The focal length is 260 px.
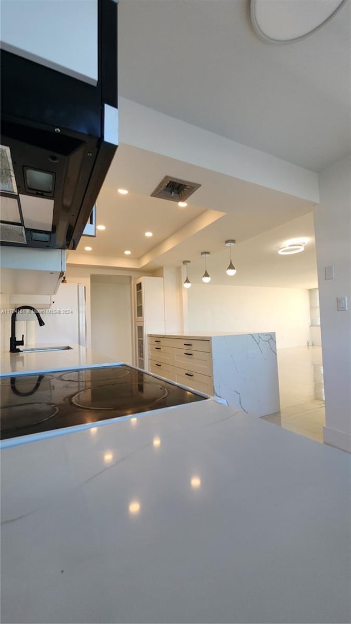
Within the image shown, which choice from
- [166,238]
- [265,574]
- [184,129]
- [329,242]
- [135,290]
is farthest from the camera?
[135,290]

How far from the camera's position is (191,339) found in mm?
3055

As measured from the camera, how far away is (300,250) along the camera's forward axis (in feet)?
14.6

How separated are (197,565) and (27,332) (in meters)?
3.45

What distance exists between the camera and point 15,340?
85.4 inches

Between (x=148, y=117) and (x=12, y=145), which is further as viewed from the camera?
(x=148, y=117)

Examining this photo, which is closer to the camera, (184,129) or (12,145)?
(12,145)

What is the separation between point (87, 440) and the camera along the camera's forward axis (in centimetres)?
49

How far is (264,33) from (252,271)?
5574 mm

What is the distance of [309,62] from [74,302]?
3.32m

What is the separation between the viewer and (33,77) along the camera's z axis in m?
0.44

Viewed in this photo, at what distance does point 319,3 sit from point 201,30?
18.2 inches

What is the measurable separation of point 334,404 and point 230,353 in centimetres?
100

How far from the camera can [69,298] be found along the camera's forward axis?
12.0 feet

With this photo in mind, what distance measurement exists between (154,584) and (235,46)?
1760 mm

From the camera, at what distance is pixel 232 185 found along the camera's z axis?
196cm

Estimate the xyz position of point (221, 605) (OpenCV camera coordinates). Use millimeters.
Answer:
(36, 230, 206)

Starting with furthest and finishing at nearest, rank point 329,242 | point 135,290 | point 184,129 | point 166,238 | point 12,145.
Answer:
point 135,290, point 166,238, point 329,242, point 184,129, point 12,145

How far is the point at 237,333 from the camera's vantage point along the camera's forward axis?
10.0ft

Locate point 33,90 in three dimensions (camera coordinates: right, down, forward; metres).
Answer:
(-0.24, -0.37, 0.44)

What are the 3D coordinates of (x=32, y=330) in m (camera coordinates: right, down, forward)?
(-1.77, 0.23, 3.25)

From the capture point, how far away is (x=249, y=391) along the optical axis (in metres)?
2.83

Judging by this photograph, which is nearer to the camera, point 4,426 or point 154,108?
point 4,426
